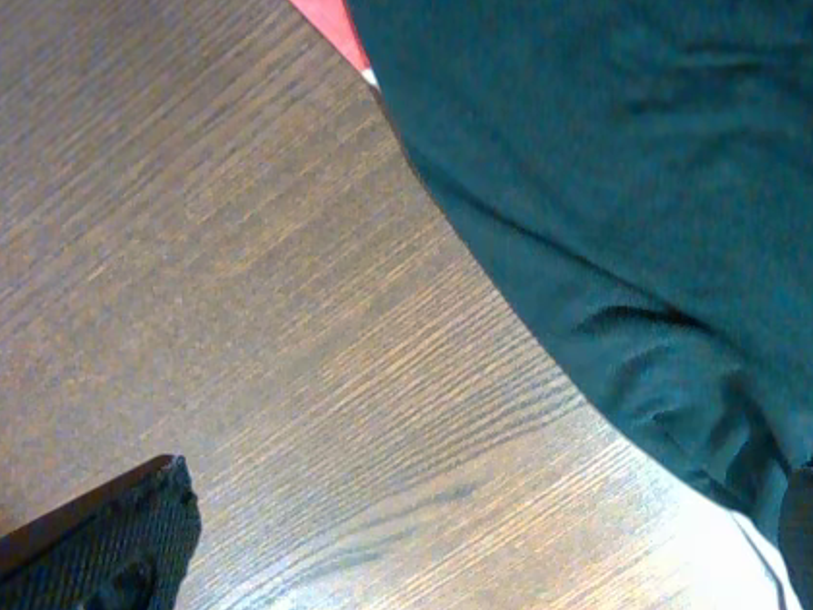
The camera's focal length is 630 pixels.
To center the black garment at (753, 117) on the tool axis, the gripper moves 102 millimeters to the right and 21 millimeters up.
